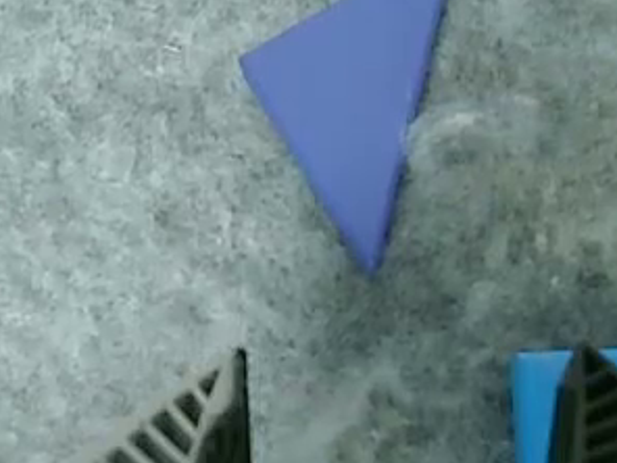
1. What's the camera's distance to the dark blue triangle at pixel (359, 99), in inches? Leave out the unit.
6.8
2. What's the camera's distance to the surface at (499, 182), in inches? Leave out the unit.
6.9
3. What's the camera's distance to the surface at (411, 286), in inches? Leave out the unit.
6.8
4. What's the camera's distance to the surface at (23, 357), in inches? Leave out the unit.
6.9
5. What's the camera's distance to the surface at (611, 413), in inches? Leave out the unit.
4.3
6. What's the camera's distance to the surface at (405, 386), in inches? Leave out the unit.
6.6
